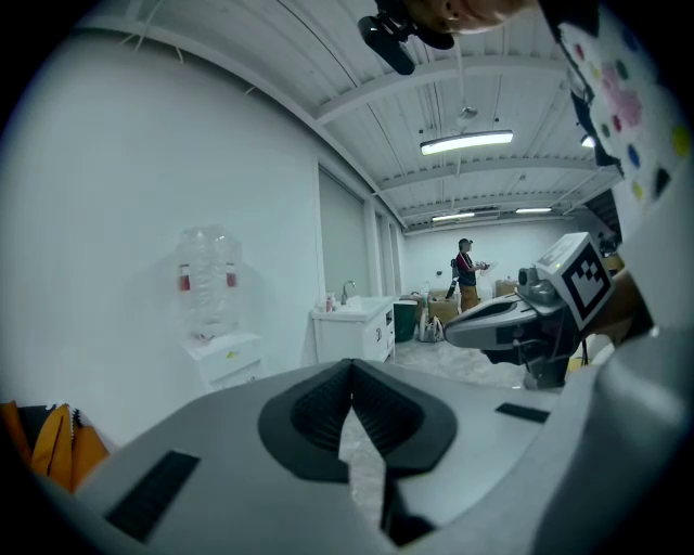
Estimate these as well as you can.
Q1. From the camera, how far is the surface at (440, 196)? Round it.
A1. 12 feet

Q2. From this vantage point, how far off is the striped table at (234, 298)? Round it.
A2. I don't see any striped table in this image.

